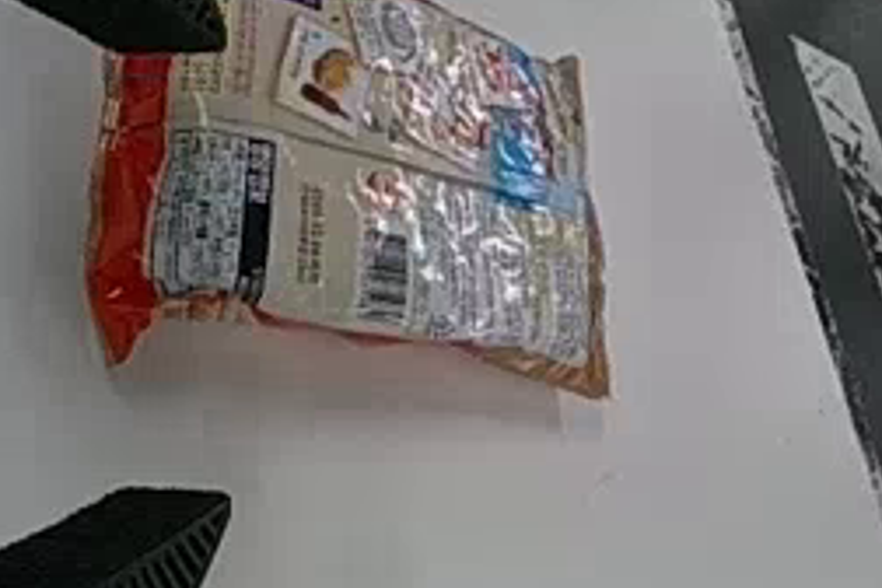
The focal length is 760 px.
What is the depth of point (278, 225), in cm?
23.8
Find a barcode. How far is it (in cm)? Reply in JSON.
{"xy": [386, 246], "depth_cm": 25.9}
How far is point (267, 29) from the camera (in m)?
0.26
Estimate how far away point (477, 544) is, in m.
0.29
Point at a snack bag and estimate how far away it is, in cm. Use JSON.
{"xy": [341, 190], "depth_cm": 25.5}
